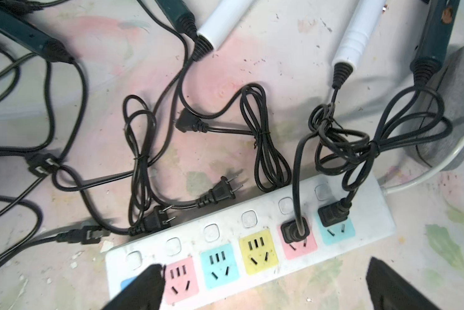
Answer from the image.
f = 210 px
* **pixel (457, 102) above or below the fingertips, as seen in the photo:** Above.
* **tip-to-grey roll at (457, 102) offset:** Right by 0.22 m; up by 0.03 m; forward by 0.17 m.
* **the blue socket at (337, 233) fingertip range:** 0.15 m.
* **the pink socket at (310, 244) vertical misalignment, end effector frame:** Down by 0.09 m.
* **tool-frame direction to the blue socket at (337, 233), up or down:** Down.
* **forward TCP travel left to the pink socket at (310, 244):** 0.09 m.
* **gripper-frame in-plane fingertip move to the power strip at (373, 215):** Right by 0.12 m; down by 0.07 m.
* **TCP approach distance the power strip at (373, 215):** 0.11 m.
